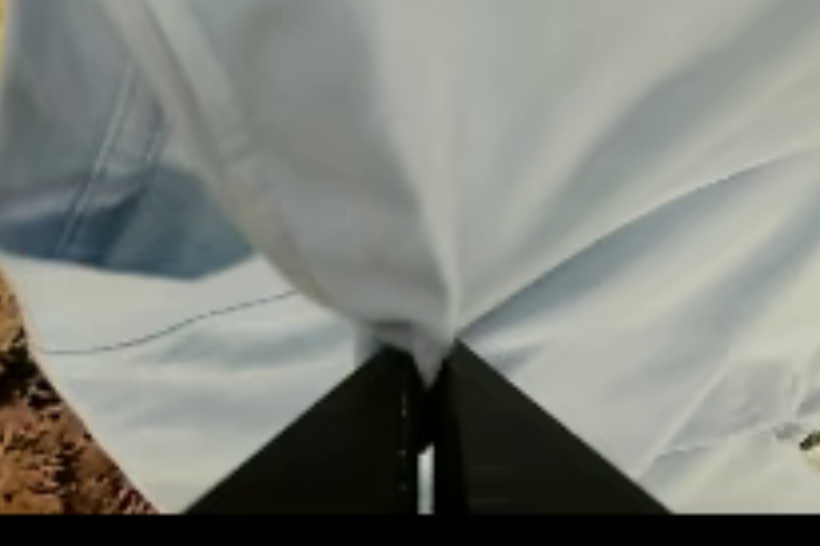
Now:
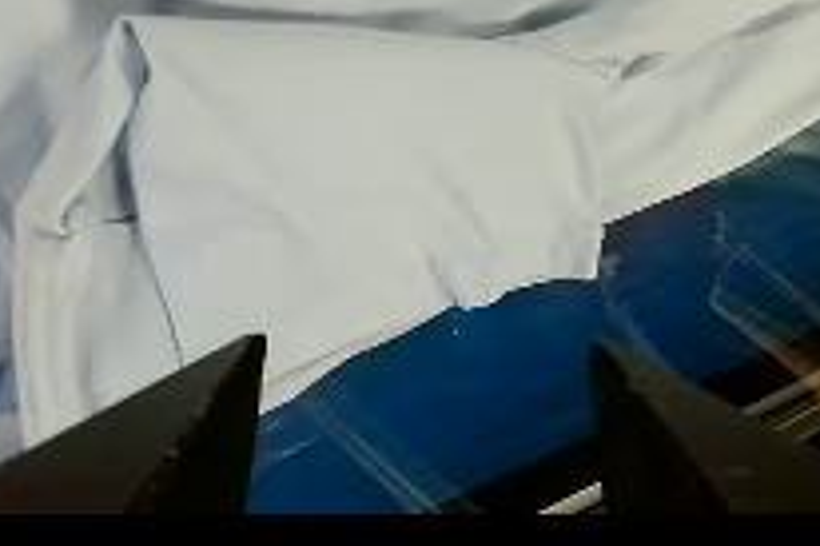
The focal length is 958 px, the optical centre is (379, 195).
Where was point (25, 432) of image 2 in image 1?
[216, 275]
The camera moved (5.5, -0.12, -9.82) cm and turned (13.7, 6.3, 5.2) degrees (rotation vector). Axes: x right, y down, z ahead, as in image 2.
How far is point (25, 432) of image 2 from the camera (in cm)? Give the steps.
Match in image 1: (216, 275)
Lens distortion: small
Corrected for the turn = (216, 275) rotated by (-13.7, -6.3, -5.2) degrees = (112, 541)
Disparity in y = 541 - 432 = 109 px
Pixels from centre = 541 - 195 = 346 px
Depth = (focal length * move down - pixels from centre * move ahead) / disparity = (958 * (-0.12) - 346 * (-9.82)) / 109 = (-114.96 - (-3397.72)) / 109 = 3282.76 / 109 = 30.1 cm
